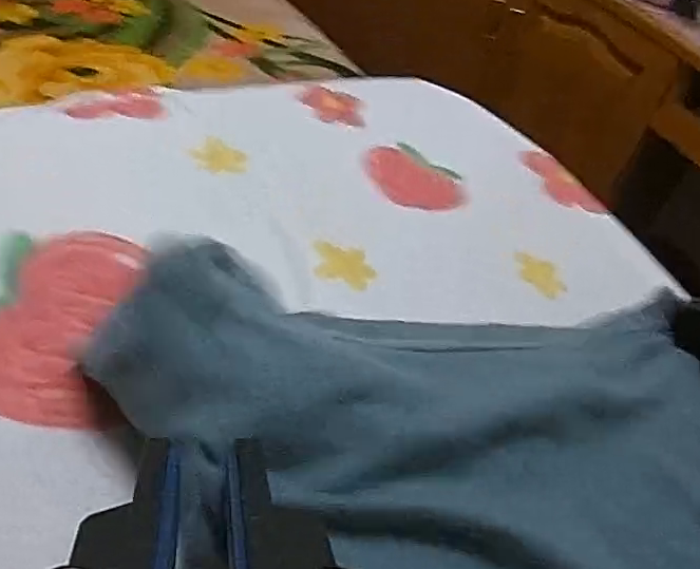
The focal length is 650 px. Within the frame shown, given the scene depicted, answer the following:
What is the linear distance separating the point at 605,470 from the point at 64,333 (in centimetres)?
16.8

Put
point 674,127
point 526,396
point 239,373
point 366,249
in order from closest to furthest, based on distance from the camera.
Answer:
point 239,373, point 526,396, point 366,249, point 674,127

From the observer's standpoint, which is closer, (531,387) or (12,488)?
(12,488)

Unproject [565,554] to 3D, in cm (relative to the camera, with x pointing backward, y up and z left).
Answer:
(-15.6, -6.9, -6.0)

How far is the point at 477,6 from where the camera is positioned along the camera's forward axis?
51.85 inches

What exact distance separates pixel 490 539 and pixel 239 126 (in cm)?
19.5

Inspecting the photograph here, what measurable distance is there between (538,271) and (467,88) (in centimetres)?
123.8

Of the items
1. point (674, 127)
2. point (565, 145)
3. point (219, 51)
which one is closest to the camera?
point (219, 51)

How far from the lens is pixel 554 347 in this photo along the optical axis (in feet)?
0.737

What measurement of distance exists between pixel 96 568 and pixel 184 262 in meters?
0.109

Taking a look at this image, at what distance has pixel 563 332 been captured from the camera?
9.32 inches

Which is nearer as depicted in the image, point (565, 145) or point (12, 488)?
point (12, 488)

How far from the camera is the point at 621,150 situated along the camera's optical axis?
1176mm

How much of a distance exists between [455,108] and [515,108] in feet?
3.481

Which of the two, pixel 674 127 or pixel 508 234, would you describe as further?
pixel 674 127

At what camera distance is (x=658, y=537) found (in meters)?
0.174

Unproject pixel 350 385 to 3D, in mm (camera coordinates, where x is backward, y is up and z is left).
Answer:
(-174, -27, 0)

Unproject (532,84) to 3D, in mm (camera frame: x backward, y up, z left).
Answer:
(-1284, 407, -393)

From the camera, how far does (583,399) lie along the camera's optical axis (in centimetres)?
20.1

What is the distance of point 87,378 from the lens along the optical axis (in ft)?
0.532

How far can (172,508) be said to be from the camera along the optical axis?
99 mm

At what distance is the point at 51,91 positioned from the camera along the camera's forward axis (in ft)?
2.363

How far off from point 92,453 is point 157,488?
0.186 feet
